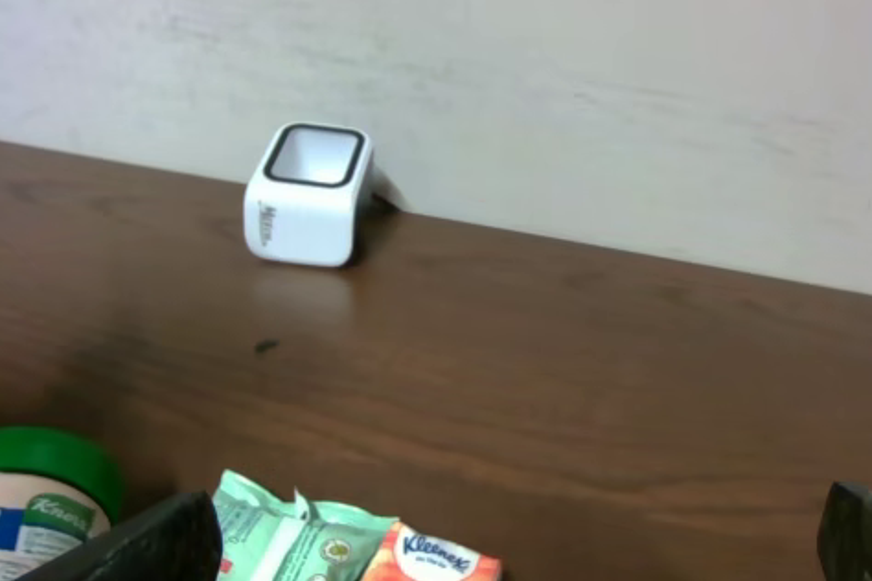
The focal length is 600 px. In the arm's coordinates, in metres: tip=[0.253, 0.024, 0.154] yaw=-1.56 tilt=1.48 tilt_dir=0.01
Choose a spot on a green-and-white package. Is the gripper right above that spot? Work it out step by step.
Green-and-white package: at (300, 545)
Where the gripper would land: below the image
Offset right in the image ≈ -0.071 m
Offset up in the image ≈ 0.094 m
Image right, in the arm's axes = (cos(yaw), sin(yaw)) = (cos(-1.56), sin(-1.56)) = (0.011, -1.000)
Image up, in the arm's axes = (-sin(yaw), cos(yaw)) = (1.000, 0.011)
Move = offset right × image right + offset up × image up = -0.071 × (0.011, -1.000) + 0.094 × (1.000, 0.011) = (0.093, 0.072) m
New position = tip + move = (0.253, 0.024) + (0.093, 0.072) = (0.346, 0.096) m
Distance to move = √(0.093² + 0.072²) = 0.118 m
Lined up (within 0.02 m)? 0.118 ≥ 0.02, so no
